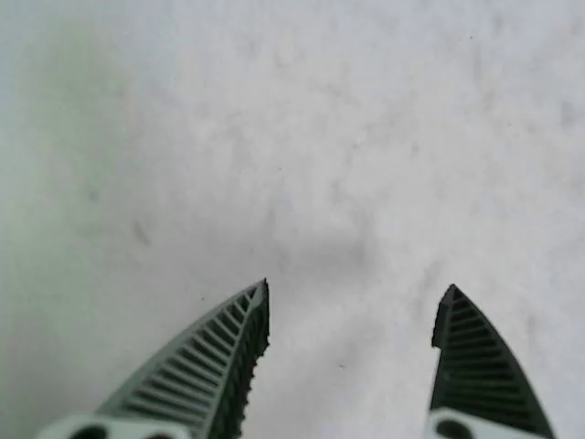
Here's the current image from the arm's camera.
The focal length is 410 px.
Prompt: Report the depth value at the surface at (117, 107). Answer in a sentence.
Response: The range from the camera to the surface at (117, 107) is 146 mm.

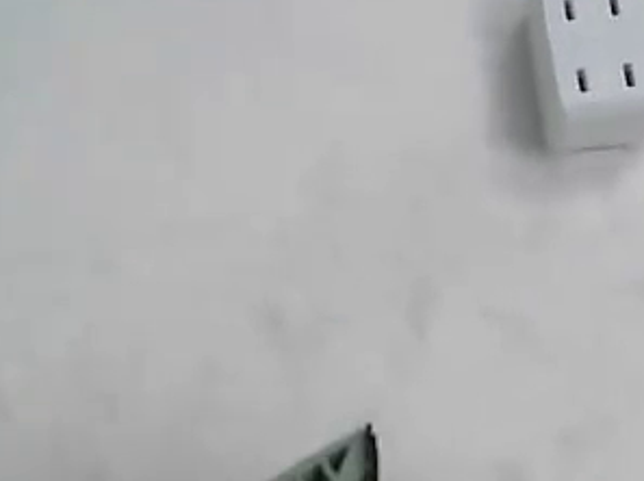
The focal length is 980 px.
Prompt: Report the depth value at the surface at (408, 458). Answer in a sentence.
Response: The range from the camera to the surface at (408, 458) is 213 mm.

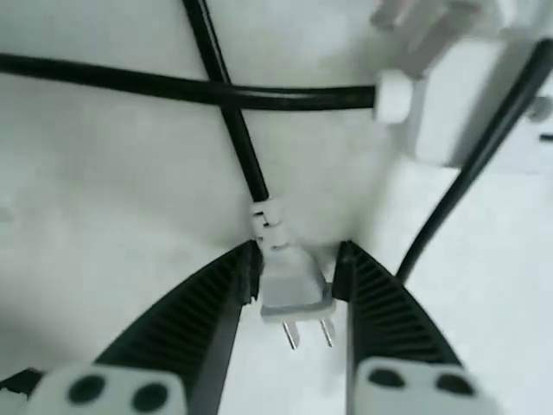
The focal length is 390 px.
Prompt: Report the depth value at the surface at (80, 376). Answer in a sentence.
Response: The range from the camera to the surface at (80, 376) is 75 mm.

